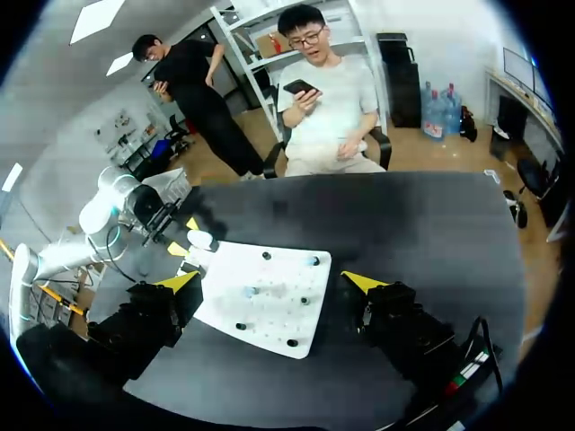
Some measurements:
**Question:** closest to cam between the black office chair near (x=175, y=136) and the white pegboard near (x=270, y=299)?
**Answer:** white pegboard

